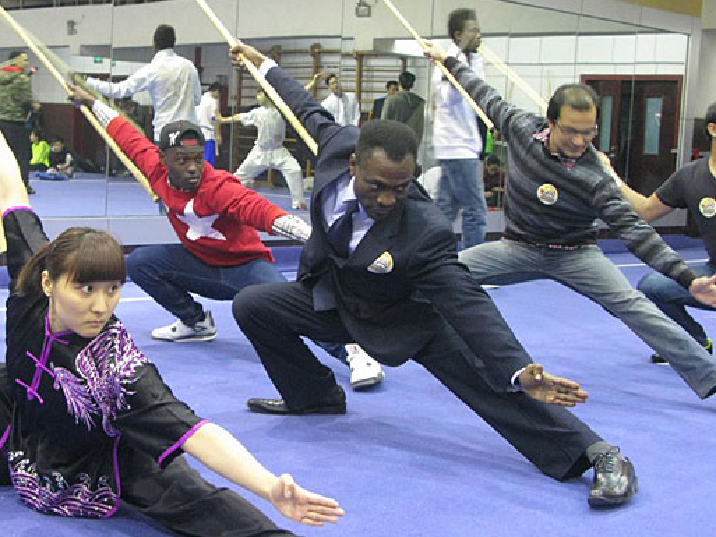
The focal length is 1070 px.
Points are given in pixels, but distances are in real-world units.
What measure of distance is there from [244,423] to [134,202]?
14.3 feet

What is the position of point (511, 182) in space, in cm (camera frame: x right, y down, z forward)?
(65, -37, 455)

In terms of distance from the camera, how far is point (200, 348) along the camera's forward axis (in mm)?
4942

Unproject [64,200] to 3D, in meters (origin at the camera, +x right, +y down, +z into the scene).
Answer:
(-2.01, -0.47, 7.32)

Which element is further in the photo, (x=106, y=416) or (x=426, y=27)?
(x=426, y=27)

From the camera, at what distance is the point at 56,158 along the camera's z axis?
24.2 feet

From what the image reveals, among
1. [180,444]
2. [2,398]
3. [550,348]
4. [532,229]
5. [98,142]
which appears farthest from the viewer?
[98,142]

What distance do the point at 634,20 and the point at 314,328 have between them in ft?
29.0

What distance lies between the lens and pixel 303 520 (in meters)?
2.05

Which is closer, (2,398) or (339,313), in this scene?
(2,398)

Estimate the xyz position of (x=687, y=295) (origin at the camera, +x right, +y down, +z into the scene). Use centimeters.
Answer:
(148, 12, 485)

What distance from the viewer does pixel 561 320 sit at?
620 centimetres

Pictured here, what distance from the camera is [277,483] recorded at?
81.7 inches

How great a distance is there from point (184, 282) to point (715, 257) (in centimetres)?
239

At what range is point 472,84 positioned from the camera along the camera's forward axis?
4889 millimetres

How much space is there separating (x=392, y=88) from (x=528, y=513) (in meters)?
6.50

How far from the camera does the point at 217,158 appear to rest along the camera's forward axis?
27.6 feet

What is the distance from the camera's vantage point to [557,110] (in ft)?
13.9

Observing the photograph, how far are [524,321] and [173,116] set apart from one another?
3.11 m

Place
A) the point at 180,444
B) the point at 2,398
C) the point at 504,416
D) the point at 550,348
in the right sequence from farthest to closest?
the point at 550,348, the point at 504,416, the point at 2,398, the point at 180,444

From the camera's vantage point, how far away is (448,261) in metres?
3.32

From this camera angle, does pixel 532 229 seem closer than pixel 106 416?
No

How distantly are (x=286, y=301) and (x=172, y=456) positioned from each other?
139 centimetres
